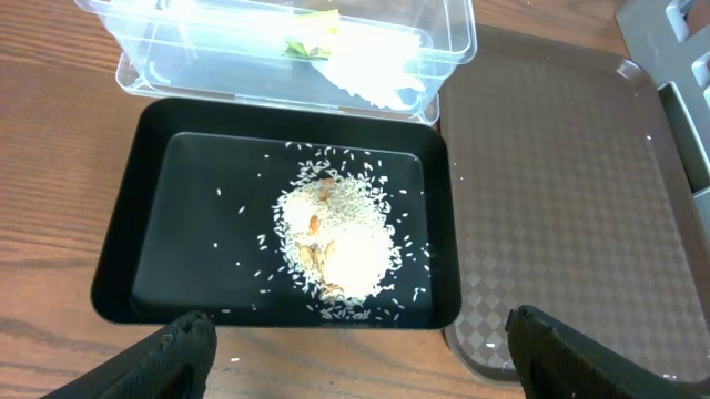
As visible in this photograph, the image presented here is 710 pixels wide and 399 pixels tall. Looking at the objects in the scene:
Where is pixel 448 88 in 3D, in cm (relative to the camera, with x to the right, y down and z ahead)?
(10.5, -13.0, 41.8)

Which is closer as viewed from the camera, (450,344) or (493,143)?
(450,344)

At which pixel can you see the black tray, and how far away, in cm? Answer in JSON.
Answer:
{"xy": [166, 222], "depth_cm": 30.6}

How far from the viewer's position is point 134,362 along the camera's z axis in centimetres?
6.9

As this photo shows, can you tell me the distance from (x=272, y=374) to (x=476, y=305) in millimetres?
185

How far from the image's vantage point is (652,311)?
35.6 centimetres

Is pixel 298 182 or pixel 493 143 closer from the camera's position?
pixel 298 182

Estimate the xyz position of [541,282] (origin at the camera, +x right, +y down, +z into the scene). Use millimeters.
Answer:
(178, 79, 347)

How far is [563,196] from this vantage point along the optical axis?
1.278ft

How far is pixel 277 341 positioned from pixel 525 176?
0.30 m

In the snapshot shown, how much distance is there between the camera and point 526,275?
0.35 m

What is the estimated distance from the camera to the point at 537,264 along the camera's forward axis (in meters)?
0.35

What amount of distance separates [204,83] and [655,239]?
1.635 feet

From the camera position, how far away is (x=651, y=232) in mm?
392

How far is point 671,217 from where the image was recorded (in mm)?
405

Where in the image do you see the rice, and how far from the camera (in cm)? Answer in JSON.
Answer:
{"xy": [337, 232], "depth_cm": 32.2}

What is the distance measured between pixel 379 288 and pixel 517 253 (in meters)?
0.14

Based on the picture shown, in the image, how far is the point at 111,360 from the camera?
69 millimetres
